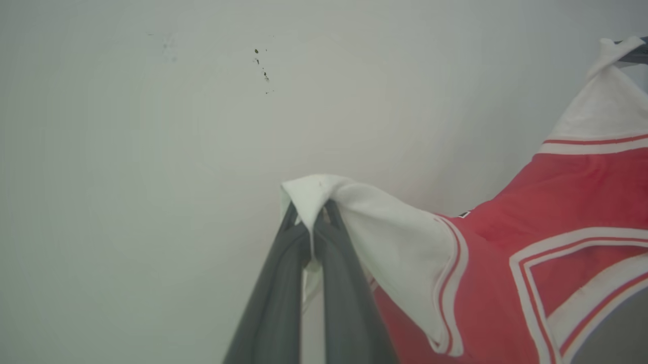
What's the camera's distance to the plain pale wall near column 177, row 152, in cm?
roughly 27.6 cm
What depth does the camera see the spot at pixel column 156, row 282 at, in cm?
roughly 30.9 cm
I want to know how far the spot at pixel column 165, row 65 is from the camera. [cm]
roughly 25.0 cm
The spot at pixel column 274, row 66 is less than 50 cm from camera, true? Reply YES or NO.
YES
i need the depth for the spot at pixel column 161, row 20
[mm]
roughly 238 mm
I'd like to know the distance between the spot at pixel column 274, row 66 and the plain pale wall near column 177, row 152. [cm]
roughly 15.0 cm
